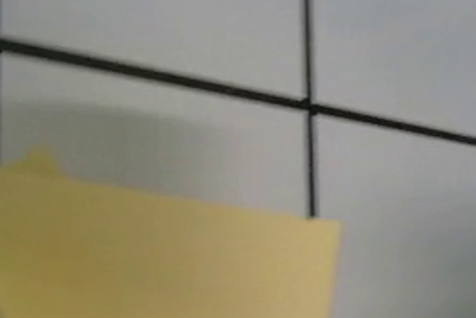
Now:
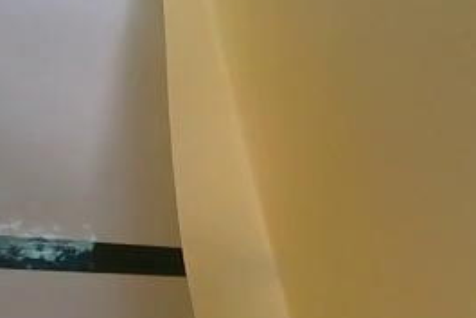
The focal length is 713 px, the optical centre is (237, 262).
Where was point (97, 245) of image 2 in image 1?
out of view
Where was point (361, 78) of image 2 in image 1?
out of view
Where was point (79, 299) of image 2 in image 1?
out of view
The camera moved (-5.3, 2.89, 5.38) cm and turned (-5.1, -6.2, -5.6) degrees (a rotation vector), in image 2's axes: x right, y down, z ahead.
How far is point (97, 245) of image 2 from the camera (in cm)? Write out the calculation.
Same point in image 1: out of view, so can't triangulate
Depth ≈ 9.3 cm
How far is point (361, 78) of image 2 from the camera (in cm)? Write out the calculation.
Same point in image 1: out of view, so can't triangulate
Depth ≈ 10.5 cm
